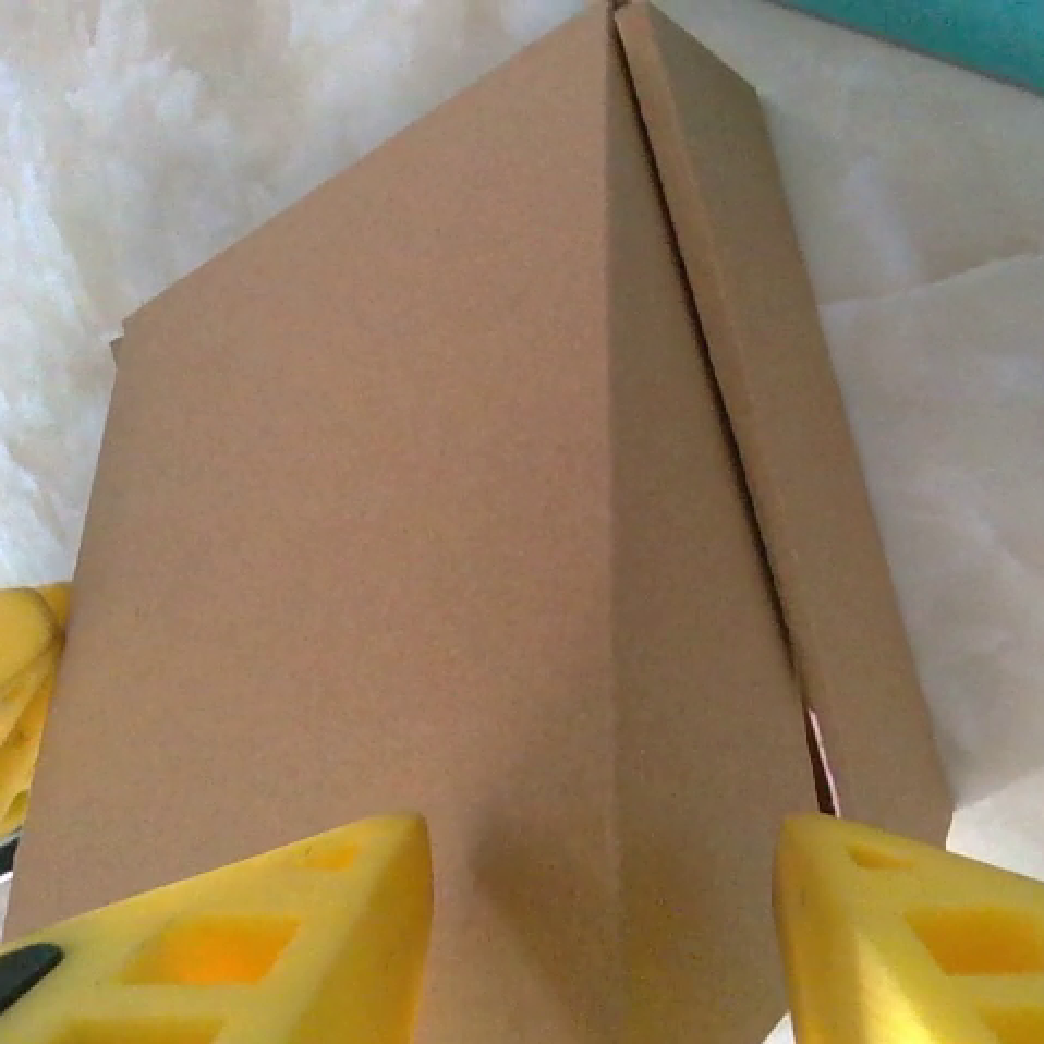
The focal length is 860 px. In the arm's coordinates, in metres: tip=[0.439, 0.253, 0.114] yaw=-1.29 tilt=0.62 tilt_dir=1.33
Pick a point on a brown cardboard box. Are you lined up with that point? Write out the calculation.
Brown cardboard box: pixel (469, 452)
Going straight down, the gripper lands at: (603, 856)
Offset right in the picture ≈ -0.030 m
Offset up in the picture ≈ 0.042 m
Picture right, in the arm's axes = (cos(yaw), sin(yaw)) = (cos(-1.29), sin(-1.29)) = (0.277, -0.961)
Picture up, in the arm's axes = (-sin(yaw), cos(yaw)) = (0.961, 0.277)
Move = offset right × picture right + offset up × picture up = -0.030 × (0.277, -0.961) + 0.042 × (0.961, 0.277) = (0.032, 0.040) m
Target = tip + move = (0.439, 0.253) + (0.032, 0.040) = (0.471, 0.293) m
Distance to move = √(0.032² + 0.040²) = 0.051 m
Lined up (within 0.02 m)? 0.051 ≥ 0.02, so no
